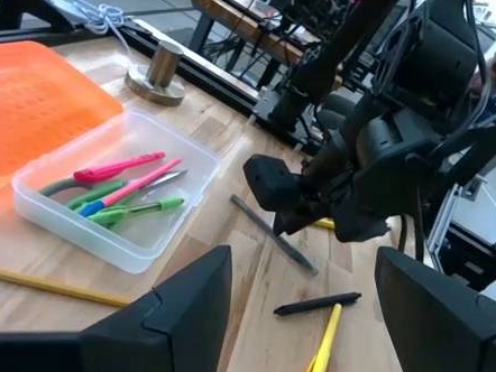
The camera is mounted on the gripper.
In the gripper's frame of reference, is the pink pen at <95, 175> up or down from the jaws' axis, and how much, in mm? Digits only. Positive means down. 41
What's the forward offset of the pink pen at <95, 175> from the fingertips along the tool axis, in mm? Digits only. 245
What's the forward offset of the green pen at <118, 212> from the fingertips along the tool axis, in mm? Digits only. 213
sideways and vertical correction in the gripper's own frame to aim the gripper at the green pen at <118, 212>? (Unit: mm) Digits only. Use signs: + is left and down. (156, 67)
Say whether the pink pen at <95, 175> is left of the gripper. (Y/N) Y
